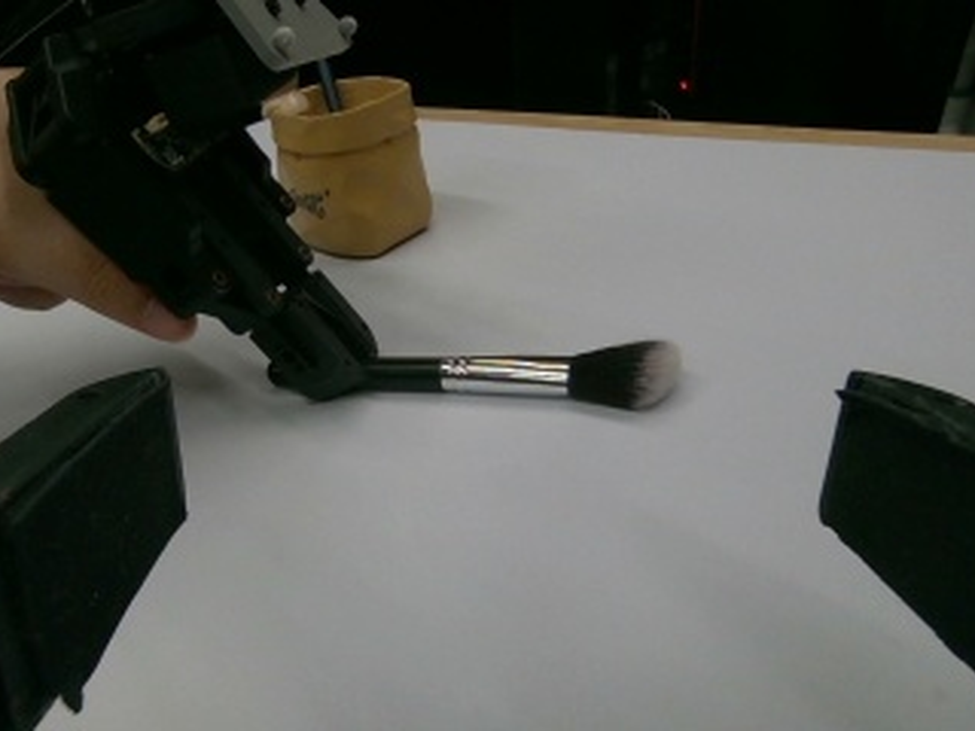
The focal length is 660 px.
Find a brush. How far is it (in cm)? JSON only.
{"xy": [620, 376], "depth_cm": 21.2}
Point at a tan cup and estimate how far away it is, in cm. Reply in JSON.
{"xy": [348, 159], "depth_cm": 32.3}
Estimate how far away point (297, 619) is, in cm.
17.2
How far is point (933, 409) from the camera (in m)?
0.076
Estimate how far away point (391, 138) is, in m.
0.327
